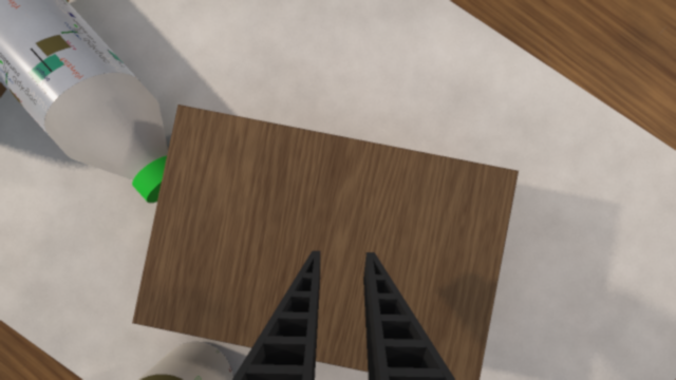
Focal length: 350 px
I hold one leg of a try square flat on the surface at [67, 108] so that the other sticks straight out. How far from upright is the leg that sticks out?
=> 4°.
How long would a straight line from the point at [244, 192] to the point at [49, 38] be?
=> 141 millimetres.
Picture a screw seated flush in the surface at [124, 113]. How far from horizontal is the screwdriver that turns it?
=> 43°.
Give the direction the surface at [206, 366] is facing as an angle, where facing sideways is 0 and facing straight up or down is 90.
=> 0°.
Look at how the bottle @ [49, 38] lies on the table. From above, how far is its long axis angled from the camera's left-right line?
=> 47°.
